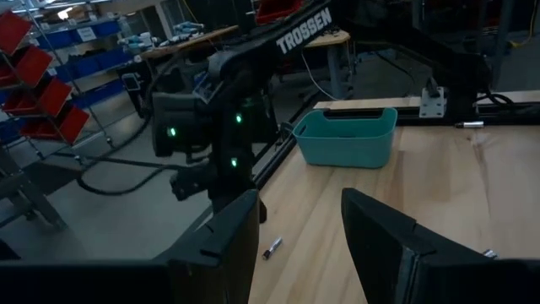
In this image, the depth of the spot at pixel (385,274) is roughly 7.2 centimeters.
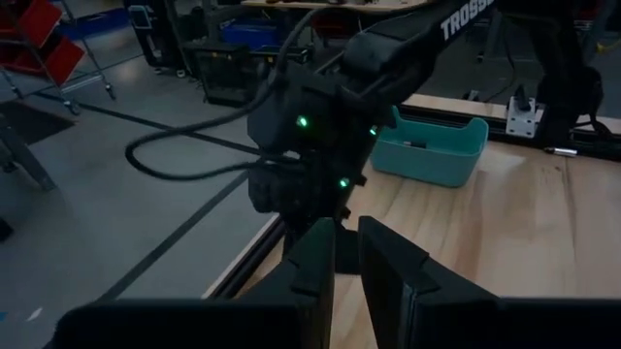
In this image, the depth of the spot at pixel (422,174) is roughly 56.0 centimeters.
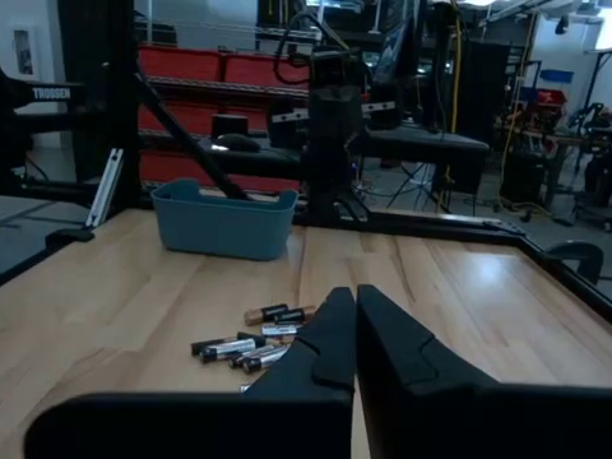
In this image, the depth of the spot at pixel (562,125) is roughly 454.3 centimeters.
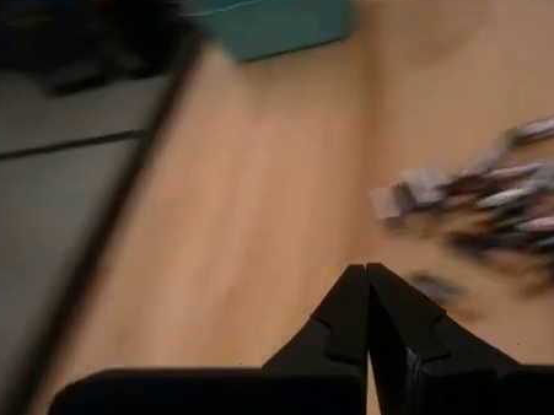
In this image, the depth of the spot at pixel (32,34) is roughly 253.9 centimeters.
